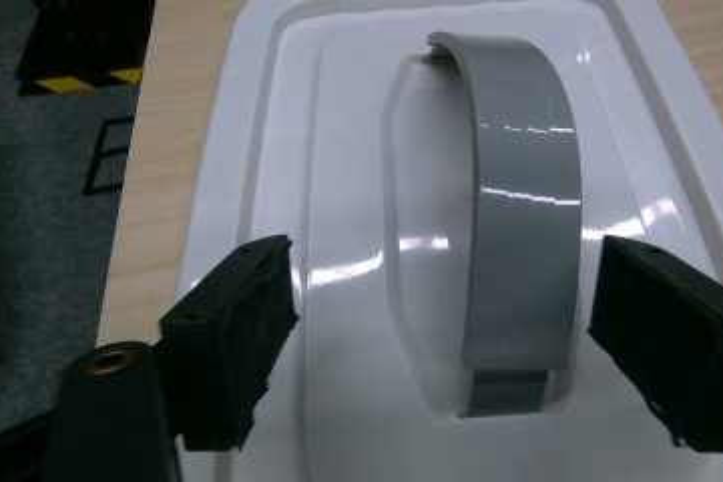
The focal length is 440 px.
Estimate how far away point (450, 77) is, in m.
0.165
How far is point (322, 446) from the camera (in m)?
0.105
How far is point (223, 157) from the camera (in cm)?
14.1
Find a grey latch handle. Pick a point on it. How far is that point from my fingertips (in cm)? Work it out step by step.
Where the fingertips would meet: at (447, 266), depth ~ 11.2 cm
Grey latch handle: at (527, 175), depth ~ 9.4 cm
Forward = object depth - fingertip depth = 9.4 - 11.2 = -1.8 cm
Right of the fingertips ~ 1.5 cm
Down from the fingertips ~ -2.1 cm
Straight-line distance = sqrt(forward**2 + right**2 + down**2) = sqrt((-1.8)**2 + 1.5**2 + (-2.1)**2) = 3.1 cm
